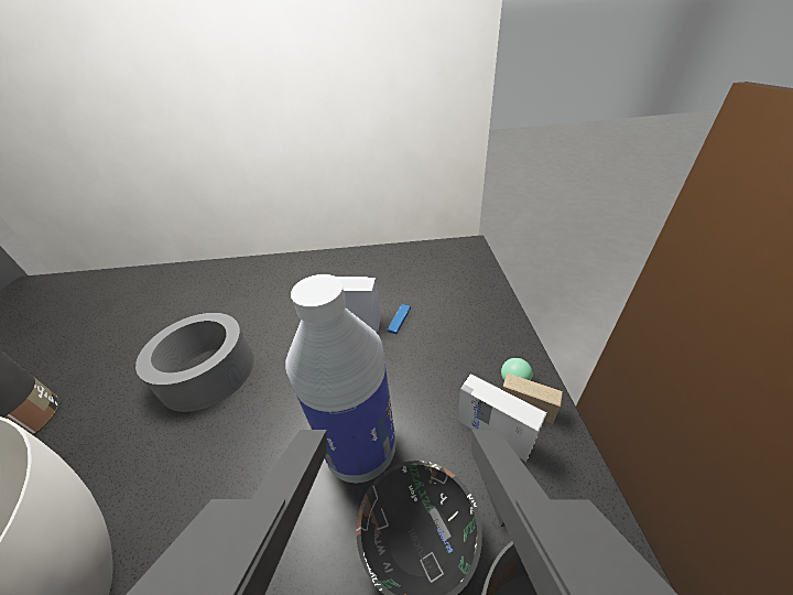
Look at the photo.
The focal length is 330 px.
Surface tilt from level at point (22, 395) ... 90°
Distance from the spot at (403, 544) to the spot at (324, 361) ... 0.16 m
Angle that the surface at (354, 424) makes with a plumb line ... 0°
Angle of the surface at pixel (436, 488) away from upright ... 41°
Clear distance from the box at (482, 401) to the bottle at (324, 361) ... 0.06 m
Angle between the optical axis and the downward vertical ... 51°
